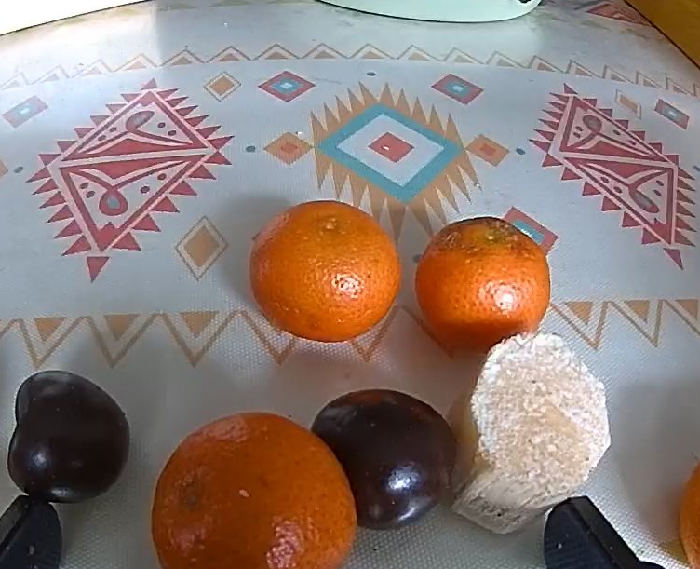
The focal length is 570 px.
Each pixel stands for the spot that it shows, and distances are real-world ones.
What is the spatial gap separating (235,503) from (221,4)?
278mm

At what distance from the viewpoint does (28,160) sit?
0.605ft

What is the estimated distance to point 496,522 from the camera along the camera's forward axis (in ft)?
0.35

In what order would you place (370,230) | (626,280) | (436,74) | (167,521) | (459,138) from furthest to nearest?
(436,74) → (459,138) → (626,280) → (370,230) → (167,521)

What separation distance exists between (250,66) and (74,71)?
0.276 feet

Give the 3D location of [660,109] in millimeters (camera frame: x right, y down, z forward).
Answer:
(151, -87, 240)

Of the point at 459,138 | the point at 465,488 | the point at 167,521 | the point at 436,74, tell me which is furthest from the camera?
the point at 436,74

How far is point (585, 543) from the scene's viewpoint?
3.48 inches

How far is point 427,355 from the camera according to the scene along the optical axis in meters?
0.14

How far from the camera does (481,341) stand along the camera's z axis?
127mm

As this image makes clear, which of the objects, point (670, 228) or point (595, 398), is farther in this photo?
point (670, 228)

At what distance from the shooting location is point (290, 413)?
0.13m

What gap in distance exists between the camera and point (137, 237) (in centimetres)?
16.0

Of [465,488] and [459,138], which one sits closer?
[465,488]

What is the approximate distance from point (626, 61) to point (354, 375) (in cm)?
25.3

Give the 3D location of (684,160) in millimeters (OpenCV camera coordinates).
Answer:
(144, -56, 213)

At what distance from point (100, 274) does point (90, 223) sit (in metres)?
0.02

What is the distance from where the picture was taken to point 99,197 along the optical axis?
17.1 centimetres

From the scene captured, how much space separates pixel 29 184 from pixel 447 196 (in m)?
0.14

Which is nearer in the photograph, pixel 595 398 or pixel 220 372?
pixel 595 398

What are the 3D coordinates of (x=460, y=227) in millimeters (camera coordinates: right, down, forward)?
(26, -13, 131)

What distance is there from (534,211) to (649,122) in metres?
0.11

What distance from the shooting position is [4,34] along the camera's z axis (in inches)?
10.45
